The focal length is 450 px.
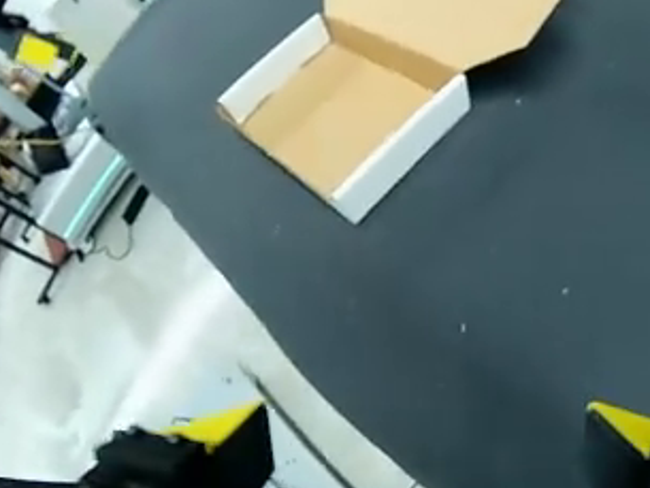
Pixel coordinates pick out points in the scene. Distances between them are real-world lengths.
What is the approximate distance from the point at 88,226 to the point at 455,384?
1.83 m

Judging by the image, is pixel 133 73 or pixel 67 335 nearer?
pixel 133 73

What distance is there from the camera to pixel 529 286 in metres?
0.28

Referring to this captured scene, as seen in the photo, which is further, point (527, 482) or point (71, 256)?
point (71, 256)

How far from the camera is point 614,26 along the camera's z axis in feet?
1.07

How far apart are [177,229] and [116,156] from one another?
43.7 centimetres

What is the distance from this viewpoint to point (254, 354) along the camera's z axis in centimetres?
123.8

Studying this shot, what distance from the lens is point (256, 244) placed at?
0.39 meters

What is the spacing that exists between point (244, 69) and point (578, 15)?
38.3 cm

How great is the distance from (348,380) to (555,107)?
27.3 centimetres

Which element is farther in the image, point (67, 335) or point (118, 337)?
point (67, 335)

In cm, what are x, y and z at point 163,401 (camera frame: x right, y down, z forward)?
(-54.5, 49.8, 132.5)

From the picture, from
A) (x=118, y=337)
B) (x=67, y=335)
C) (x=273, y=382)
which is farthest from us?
(x=67, y=335)

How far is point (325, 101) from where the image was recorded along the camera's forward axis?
42.3 centimetres

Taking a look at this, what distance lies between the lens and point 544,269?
278 mm

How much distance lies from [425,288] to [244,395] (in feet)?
3.01

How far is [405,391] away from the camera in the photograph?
289 mm

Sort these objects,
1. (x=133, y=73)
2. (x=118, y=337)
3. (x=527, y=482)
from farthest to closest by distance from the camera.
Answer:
(x=118, y=337) → (x=133, y=73) → (x=527, y=482)

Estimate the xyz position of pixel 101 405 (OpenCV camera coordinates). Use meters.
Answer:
(-0.870, 0.587, 1.454)

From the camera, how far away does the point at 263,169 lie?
425 millimetres

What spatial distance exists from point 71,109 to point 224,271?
1.74 m

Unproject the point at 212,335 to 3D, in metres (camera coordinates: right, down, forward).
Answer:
(-0.356, 0.277, 1.332)

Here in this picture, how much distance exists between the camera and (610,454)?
8.0 centimetres
